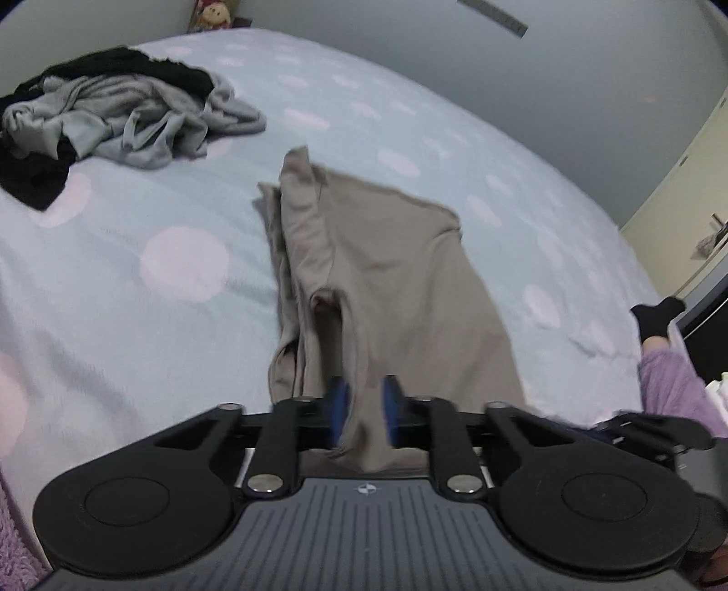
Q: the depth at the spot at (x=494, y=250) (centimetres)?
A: about 40.3 centimetres
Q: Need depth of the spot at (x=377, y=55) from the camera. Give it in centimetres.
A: about 144.3 centimetres
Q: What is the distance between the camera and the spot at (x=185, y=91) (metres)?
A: about 0.266 metres
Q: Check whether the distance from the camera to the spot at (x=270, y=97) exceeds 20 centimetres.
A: yes
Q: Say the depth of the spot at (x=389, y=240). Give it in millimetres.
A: about 279 millimetres
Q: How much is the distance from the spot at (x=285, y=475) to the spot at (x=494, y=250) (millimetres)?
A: about 399 millimetres
